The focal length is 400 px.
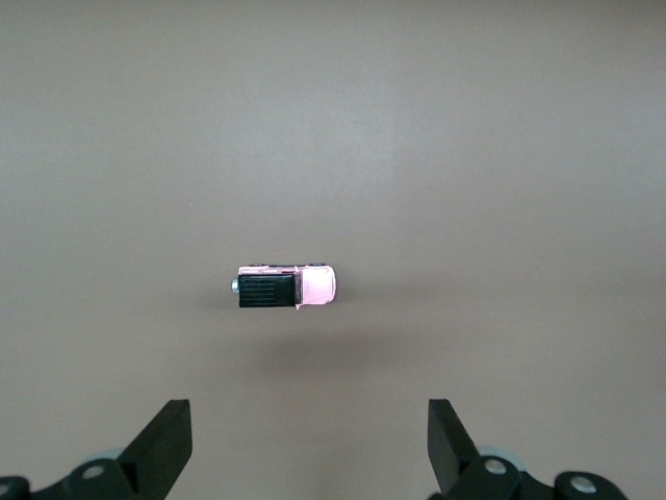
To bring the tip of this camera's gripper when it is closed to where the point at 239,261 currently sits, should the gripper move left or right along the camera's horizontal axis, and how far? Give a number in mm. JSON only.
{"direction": "left", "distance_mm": 120}

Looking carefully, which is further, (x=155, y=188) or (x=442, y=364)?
(x=442, y=364)

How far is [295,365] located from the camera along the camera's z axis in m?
0.568

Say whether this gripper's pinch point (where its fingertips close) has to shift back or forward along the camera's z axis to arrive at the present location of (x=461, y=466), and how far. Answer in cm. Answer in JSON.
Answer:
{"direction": "back", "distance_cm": 5.2}

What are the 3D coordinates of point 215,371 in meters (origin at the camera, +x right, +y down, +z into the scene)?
(-0.169, 0.164, 0.566)

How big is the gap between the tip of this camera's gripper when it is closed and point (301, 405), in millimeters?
441

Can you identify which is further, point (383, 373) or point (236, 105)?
point (383, 373)

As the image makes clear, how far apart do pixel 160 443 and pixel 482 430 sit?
57.1cm

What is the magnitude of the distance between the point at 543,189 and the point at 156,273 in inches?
21.14

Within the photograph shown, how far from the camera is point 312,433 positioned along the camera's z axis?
1.908ft

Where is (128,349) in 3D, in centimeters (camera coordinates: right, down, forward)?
(-29.0, 13.2, 55.9)

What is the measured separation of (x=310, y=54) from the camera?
513 millimetres

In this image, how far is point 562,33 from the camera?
0.516 m

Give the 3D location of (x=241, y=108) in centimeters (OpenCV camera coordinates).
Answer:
(-12.2, -18.8, 52.0)

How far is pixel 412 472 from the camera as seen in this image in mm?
593

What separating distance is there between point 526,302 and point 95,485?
567 millimetres

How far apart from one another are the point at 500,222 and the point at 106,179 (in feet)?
1.734

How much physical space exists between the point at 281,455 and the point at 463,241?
403 mm

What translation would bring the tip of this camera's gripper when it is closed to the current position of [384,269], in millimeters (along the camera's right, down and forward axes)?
(76, -42, 388)

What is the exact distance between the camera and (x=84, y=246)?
53.8cm

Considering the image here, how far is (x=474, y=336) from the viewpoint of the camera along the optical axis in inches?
22.37

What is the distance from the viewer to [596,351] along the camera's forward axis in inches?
22.65

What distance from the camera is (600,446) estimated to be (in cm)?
59.5

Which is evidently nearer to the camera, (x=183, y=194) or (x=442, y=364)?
(x=183, y=194)

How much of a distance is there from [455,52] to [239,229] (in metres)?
0.363
